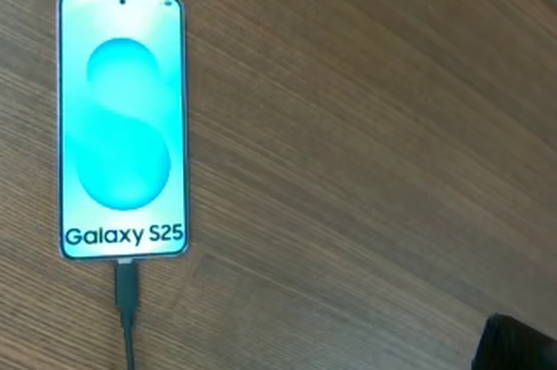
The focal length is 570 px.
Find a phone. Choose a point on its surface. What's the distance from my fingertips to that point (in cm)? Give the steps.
Where the fingertips would meet: at (200, 346), depth ≈ 9.5 cm
Phone: at (121, 28), depth ≈ 32.1 cm
Ahead = object depth - fingertip depth = 32.1 - 9.5 = 22.6 cm
Right of the fingertips ≈ -4.7 cm
Down from the fingertips ≈ -10.0 cm
Distance = √(ahead² + right² + down²) = √(22.6² + (-4.7)² + (-10.0)²) = 25.2 cm
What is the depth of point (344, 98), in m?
0.368
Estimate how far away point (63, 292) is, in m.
0.305
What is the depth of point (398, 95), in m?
0.380
